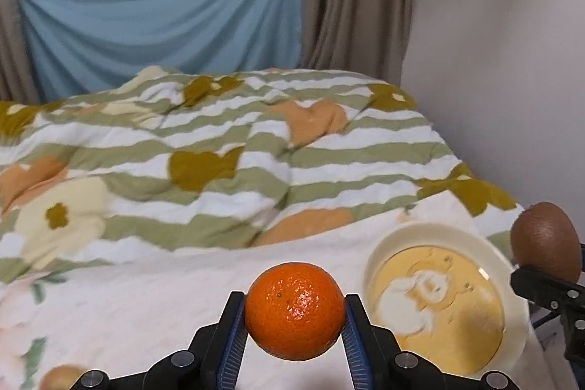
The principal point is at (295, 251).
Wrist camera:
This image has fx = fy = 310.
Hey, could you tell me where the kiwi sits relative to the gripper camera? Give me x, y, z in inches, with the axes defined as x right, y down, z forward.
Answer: (5.7, 0.4, 5.3)
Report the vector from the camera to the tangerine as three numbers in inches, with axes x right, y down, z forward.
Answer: (0.0, 1.2, 3.9)
